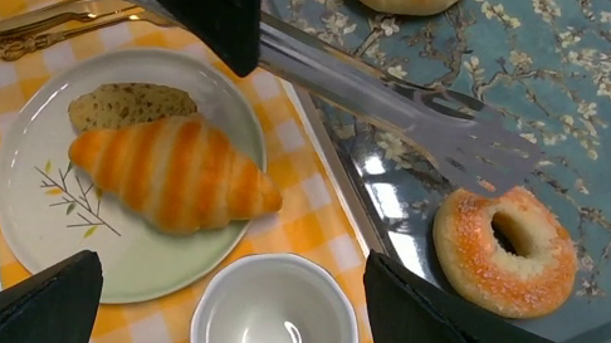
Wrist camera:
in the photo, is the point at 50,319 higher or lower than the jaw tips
lower

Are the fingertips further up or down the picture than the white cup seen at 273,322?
up

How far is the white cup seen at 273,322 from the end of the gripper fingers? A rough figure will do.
13 cm

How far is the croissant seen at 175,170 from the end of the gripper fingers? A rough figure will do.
18 cm

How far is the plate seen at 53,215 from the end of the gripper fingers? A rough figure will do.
27 cm

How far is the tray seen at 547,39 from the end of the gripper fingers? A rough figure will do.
39 cm

